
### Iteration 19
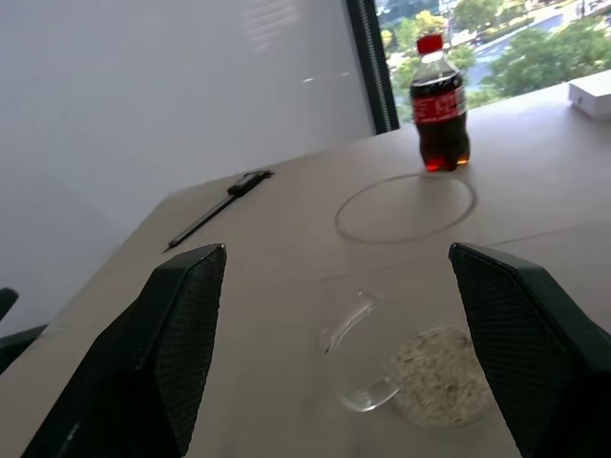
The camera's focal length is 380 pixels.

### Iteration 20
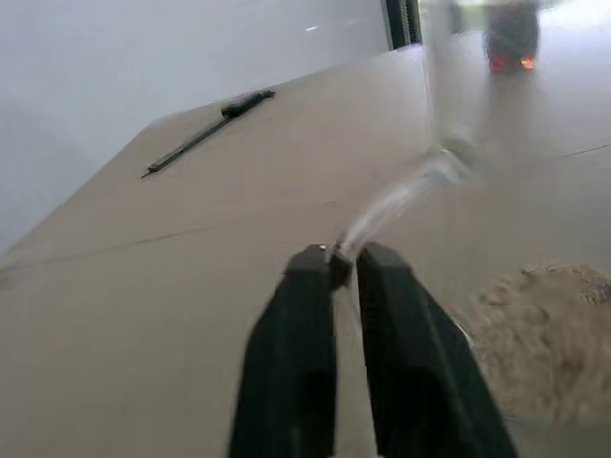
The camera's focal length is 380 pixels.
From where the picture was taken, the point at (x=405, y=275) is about 3.0 inches away.
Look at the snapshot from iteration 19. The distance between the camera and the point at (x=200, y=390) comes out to 3.1 inches.
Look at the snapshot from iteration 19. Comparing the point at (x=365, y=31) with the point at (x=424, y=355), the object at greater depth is the point at (x=365, y=31).
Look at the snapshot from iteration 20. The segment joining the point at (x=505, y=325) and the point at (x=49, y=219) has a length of 17.5 inches.
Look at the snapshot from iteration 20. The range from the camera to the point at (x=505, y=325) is 5.1 inches.
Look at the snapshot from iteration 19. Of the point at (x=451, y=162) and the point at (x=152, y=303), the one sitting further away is the point at (x=451, y=162).
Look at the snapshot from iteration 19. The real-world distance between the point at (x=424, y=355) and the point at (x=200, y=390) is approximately 7.0 inches.
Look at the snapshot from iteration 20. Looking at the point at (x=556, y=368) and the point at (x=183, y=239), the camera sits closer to the point at (x=556, y=368).
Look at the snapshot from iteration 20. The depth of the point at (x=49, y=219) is 15.9 inches.
